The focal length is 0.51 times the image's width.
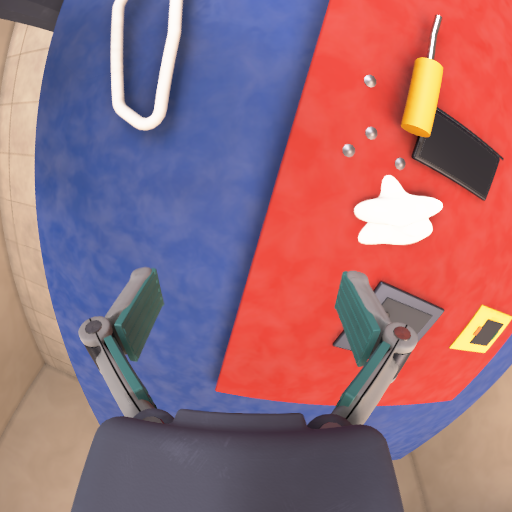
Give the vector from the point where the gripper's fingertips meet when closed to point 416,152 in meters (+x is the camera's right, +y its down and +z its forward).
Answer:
(0.198, -0.142, 0.119)

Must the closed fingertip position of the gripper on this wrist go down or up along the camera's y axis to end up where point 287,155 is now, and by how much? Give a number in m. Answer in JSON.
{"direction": "up", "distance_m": 0.129}

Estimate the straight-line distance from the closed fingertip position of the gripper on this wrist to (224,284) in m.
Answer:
0.255

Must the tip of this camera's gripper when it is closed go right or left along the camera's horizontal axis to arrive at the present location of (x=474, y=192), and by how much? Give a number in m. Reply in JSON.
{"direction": "right", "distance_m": 0.316}

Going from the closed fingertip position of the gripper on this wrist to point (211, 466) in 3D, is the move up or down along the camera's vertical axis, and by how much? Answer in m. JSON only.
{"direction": "down", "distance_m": 0.025}

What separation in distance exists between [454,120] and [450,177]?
7.7 centimetres

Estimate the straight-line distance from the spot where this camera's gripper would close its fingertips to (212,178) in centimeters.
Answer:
21.6

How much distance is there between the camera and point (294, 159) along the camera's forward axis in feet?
0.904

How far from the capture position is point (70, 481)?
3.431 feet

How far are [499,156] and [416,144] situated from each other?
6.37 inches

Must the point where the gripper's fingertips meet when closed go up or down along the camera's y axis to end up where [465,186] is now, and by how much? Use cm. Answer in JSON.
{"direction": "up", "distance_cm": 11.3}

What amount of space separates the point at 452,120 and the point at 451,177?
7.6 cm

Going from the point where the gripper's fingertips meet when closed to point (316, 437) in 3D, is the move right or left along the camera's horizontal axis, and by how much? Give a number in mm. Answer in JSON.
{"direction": "right", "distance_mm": 17}

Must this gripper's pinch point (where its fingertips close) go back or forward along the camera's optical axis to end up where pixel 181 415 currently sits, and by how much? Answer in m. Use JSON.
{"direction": "back", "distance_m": 0.082}

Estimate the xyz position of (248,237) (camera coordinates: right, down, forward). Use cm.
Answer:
(-1.0, -2.5, 34.9)

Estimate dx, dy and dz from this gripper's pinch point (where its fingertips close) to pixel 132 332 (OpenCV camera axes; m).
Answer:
(-0.049, 0.016, -0.036)

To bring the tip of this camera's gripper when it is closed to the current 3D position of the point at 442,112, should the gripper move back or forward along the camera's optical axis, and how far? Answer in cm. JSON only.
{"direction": "forward", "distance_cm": 9.0}

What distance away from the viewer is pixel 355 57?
0.215 meters

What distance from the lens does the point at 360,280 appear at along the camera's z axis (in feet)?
0.391

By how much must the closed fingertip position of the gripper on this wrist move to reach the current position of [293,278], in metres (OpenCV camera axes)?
(0.055, 0.013, 0.213)
